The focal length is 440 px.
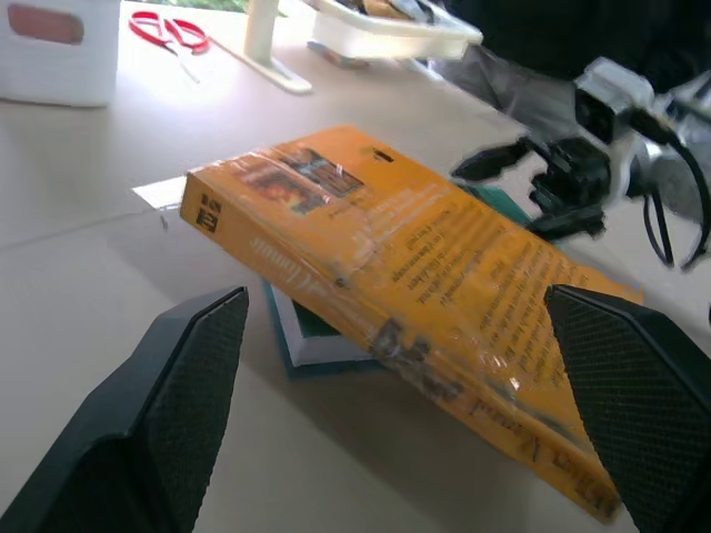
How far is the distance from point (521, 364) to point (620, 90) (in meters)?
0.238

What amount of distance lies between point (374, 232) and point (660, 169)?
0.972 feet

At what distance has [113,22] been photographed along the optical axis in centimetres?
29.9

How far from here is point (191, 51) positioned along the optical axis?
469mm

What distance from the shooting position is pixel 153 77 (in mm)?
406

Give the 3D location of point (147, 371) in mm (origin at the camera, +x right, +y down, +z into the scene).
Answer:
(-31, 15, 65)

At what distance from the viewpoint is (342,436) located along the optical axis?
0.211 metres

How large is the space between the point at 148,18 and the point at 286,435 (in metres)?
0.496

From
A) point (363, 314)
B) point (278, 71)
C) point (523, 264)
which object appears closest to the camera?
point (363, 314)

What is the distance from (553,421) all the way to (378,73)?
0.575m

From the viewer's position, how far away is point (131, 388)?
62 millimetres

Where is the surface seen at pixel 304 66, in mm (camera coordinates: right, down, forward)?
(-63, -256, 551)

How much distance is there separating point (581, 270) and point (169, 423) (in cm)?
27.0

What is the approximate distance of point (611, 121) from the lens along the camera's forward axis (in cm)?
31.6

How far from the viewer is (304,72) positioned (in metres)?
0.536

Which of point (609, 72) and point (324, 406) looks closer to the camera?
point (324, 406)

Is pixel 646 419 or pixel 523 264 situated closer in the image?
pixel 646 419

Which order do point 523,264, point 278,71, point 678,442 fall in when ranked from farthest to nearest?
point 278,71, point 523,264, point 678,442

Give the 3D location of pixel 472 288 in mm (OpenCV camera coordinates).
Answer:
(60, 10, 223)

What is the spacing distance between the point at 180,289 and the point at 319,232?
0.091 m

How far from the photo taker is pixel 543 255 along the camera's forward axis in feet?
0.901

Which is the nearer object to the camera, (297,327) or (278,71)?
(297,327)

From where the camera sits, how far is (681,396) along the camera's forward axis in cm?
6.2
